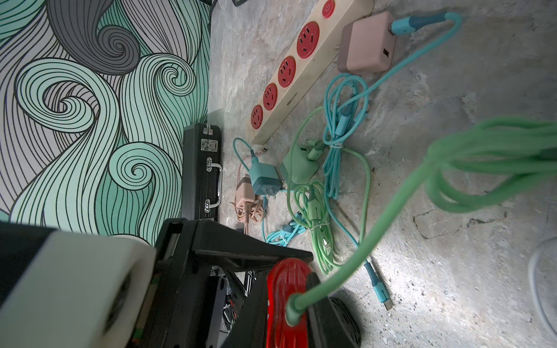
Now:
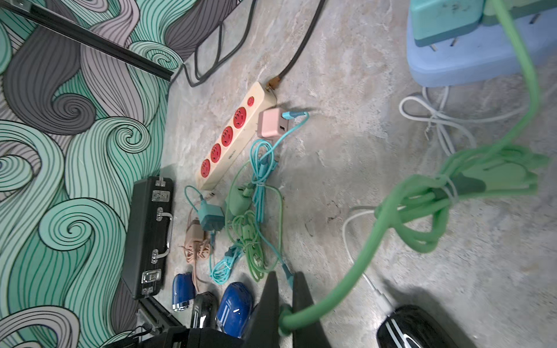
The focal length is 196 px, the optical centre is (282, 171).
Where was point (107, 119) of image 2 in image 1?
[151, 56]
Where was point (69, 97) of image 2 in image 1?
[111, 30]
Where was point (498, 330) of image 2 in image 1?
out of view
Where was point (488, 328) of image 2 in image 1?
out of view
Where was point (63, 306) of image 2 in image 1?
[138, 236]
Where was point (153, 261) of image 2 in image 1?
[206, 210]
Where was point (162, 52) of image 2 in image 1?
out of view
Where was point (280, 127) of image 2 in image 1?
[384, 51]
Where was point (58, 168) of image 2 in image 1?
[114, 111]
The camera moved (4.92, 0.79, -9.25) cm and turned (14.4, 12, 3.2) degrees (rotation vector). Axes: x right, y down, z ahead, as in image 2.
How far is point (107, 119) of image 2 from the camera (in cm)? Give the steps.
Same point in image 1: (151, 56)
Lens distortion: small, but non-square pixels can throw off triangulation
Estimated depth: about 64.1 cm
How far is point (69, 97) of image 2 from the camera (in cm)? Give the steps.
Same point in image 1: (111, 30)
Lens distortion: small, but non-square pixels can throw off triangulation
Estimated depth: about 58.1 cm
